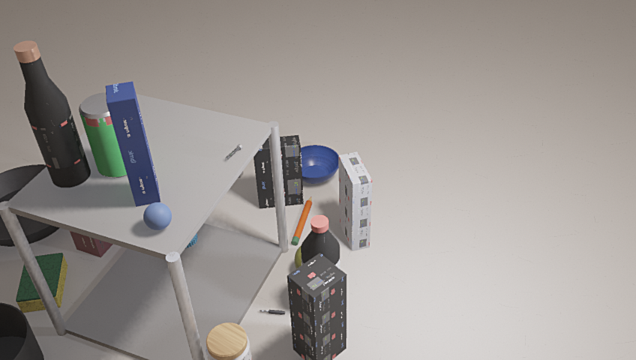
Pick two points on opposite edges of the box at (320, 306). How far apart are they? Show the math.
Physical size ≈ 9.3 cm
Edge pixels: (289, 306), (346, 306)
Size in the image = 346 - 289 = 57 px
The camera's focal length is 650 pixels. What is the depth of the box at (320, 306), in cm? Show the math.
Depth = focal length × physical size / size in the image = 650 × 9.3 / 57 = 106.1 cm
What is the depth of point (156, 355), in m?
1.133
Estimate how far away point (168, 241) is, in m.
0.918
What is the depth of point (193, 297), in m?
1.229
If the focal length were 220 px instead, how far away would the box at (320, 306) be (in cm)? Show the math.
Depth = focal length × physical size / size in the image = 220 × 9.3 / 57 = 35.9 cm
